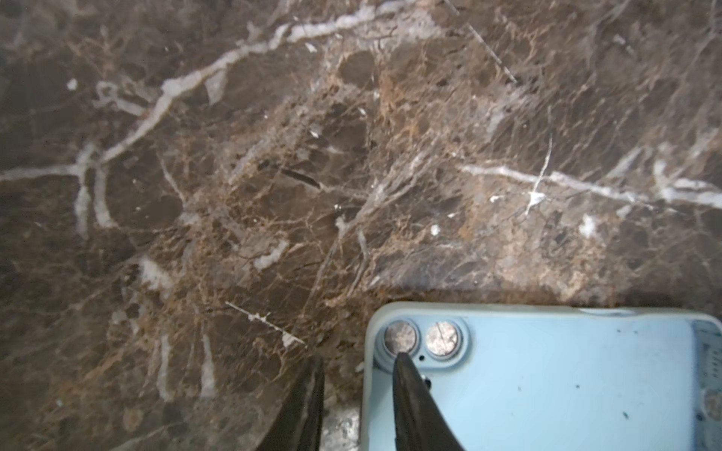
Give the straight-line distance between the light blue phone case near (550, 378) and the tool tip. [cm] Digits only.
8.2
